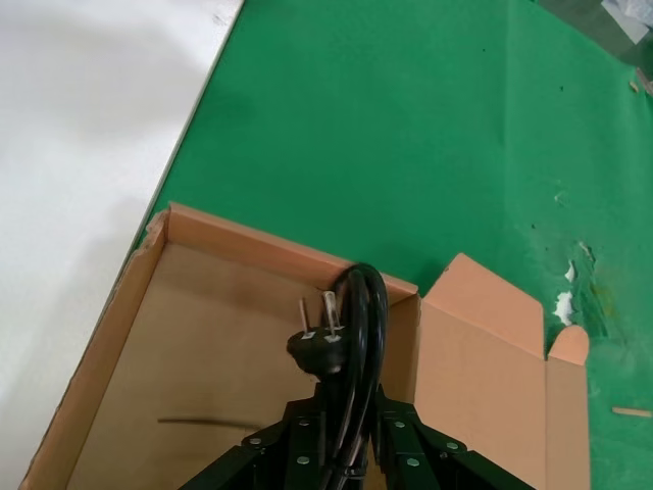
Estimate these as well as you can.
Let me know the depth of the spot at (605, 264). ~43.5 cm
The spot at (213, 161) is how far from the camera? ~30.6 cm
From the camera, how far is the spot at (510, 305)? ~33.3 cm
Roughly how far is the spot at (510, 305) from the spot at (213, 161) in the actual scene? ~26.8 cm
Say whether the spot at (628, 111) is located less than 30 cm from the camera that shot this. No
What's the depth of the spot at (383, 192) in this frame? ~35.5 cm
